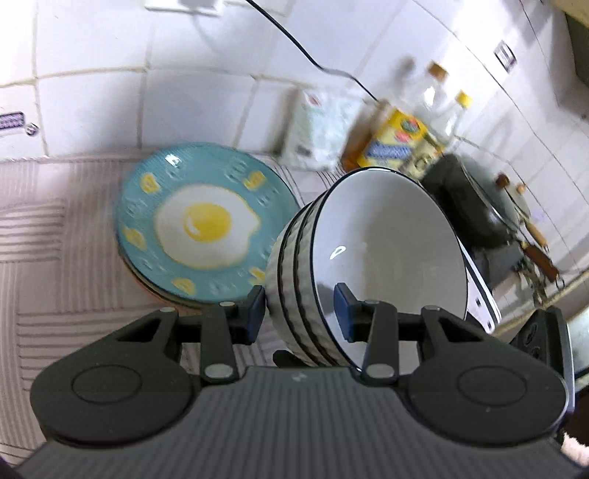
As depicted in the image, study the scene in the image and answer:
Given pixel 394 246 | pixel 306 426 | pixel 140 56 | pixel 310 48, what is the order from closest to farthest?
pixel 306 426 → pixel 394 246 → pixel 140 56 → pixel 310 48

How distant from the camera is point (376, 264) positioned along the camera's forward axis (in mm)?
198

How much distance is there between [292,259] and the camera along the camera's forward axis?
13.7cm

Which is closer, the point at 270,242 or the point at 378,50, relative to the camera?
the point at 270,242

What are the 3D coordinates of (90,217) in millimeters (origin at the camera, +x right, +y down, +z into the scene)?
(-237, -17, 254)

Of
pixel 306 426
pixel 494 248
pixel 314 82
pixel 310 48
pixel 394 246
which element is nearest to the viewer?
pixel 306 426

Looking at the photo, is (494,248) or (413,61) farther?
(494,248)

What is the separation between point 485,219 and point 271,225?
50.3cm

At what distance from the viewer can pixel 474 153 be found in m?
0.743

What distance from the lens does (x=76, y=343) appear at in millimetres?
179

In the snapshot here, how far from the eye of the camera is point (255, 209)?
1.065 ft

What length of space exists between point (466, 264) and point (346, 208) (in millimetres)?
459

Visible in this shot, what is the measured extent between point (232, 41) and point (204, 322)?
32.2cm

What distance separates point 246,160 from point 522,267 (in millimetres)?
1138

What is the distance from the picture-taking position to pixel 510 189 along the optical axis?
790 mm

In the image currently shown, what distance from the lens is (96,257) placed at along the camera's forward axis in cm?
23.5

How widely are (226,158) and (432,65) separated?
34.3cm

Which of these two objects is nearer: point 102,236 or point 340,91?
point 102,236

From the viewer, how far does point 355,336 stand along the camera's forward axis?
101 mm

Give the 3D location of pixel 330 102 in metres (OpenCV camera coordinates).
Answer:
(0.049, -0.190, 0.375)

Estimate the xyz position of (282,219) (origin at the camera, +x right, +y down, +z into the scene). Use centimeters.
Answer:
(-1.6, -1.4, 31.1)

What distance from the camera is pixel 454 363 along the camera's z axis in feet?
0.190
